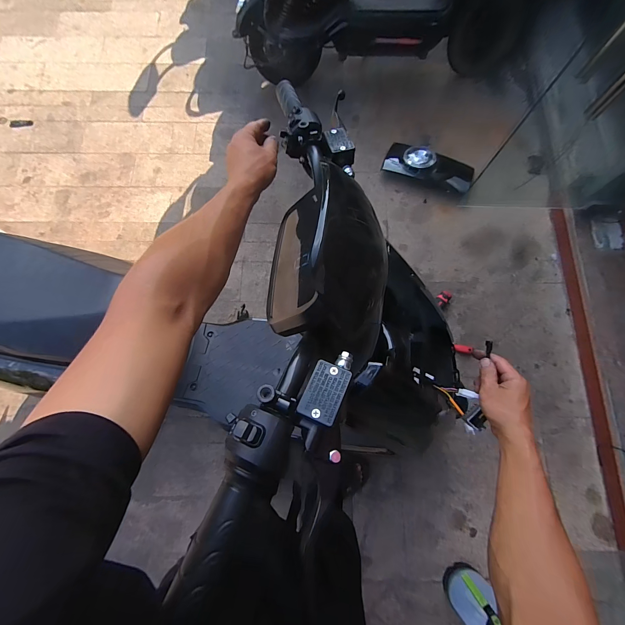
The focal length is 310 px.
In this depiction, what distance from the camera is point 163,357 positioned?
23.2 cm

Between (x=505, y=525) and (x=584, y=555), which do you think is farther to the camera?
(x=584, y=555)

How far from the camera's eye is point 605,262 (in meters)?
1.186

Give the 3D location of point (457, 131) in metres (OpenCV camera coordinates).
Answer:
(0.807, -1.006, 1.698)

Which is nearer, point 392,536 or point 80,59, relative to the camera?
point 392,536

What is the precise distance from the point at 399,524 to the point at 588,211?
143.7 cm

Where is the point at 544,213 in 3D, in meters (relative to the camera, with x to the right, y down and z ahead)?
(1.052, -0.450, 1.386)

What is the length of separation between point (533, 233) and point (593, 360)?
24.10 inches

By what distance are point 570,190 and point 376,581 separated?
1.716 m

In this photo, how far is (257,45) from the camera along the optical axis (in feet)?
4.676

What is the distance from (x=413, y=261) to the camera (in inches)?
55.80

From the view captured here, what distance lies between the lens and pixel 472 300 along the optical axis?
4.284 feet

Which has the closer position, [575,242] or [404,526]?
[404,526]

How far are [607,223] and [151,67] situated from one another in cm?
226.6

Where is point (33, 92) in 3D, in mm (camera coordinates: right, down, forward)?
(-1433, -1133, 1574)

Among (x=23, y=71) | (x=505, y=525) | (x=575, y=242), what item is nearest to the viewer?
(x=505, y=525)

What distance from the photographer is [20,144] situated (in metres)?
1.486

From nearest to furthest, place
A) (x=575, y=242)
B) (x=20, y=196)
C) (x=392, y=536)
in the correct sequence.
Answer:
1. (x=392, y=536)
2. (x=575, y=242)
3. (x=20, y=196)

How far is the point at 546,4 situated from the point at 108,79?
2105 millimetres

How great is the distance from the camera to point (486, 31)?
142.5 cm

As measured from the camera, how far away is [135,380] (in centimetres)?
21.1

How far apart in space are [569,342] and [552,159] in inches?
31.57

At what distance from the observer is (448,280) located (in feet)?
4.342
